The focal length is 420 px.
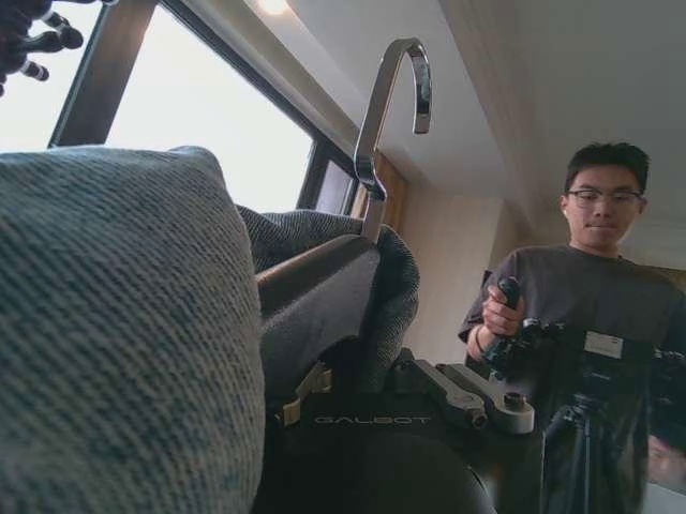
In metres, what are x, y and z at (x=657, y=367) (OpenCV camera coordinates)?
(0.733, 0.242, 0.951)

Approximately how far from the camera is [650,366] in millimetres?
938

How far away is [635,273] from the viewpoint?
107.5 cm

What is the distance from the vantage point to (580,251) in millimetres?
1151

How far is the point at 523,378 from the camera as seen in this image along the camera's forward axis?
1.066m

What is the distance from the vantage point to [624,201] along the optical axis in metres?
1.050

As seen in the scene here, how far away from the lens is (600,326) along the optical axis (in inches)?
40.23

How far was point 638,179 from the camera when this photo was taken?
1.038 meters

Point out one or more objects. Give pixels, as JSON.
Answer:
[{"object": "denim", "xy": [117, 320]}, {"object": "black clothes hanger", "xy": [321, 268]}]

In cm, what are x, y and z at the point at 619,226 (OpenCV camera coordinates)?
(73.0, -9.1, 107.7)

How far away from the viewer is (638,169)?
1.036 m
